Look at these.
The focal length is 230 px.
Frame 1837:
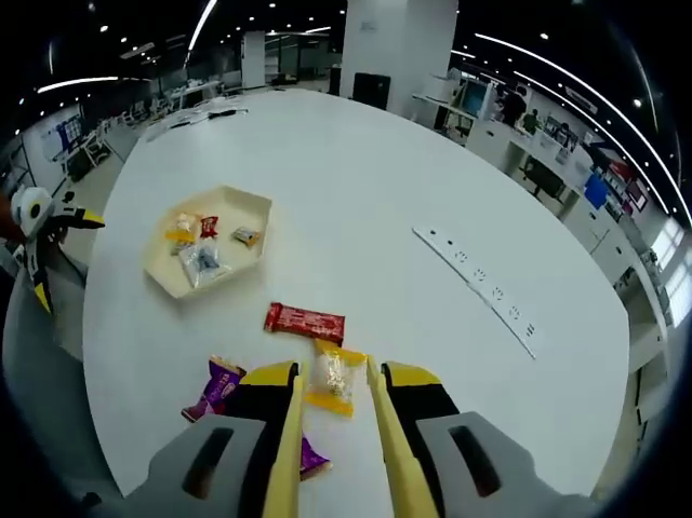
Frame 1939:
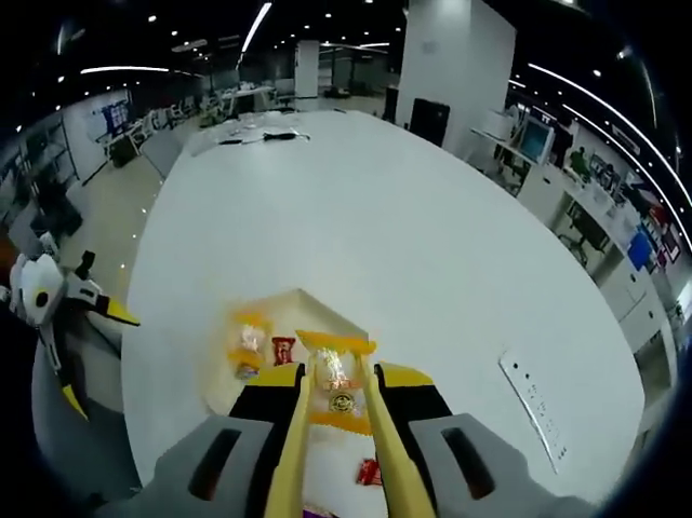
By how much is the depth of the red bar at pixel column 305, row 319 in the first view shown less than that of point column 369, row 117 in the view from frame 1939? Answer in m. 1.059m
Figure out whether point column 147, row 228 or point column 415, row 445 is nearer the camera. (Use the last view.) point column 415, row 445
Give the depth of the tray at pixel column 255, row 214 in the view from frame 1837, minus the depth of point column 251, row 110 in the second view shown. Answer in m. -3.633m
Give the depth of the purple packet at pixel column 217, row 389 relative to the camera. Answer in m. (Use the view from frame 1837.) 0.165m
